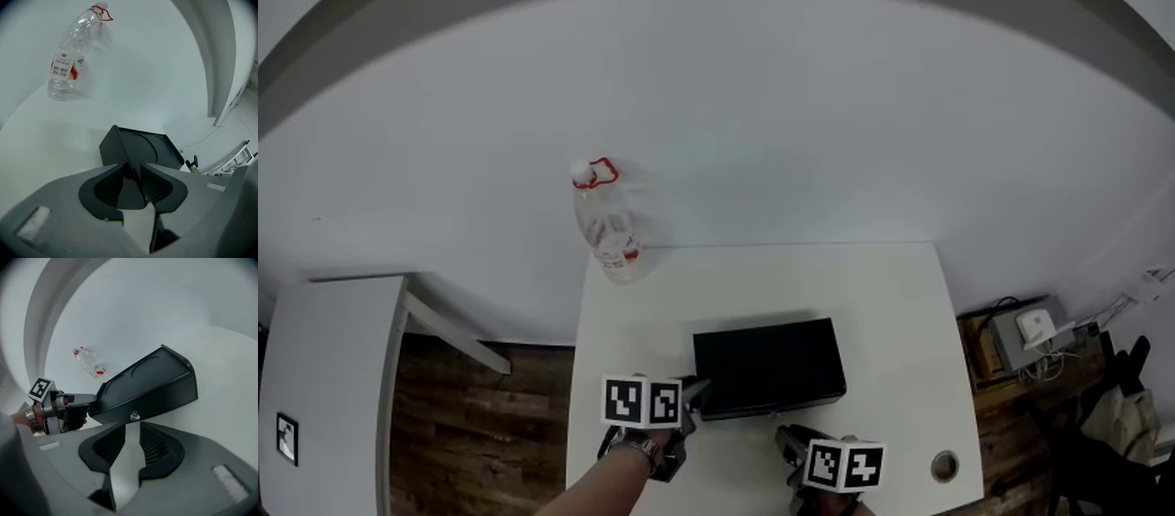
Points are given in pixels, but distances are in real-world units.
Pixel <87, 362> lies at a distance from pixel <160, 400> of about 47 centimetres.
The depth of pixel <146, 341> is 35 centimetres.
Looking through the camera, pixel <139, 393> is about 12 centimetres away.
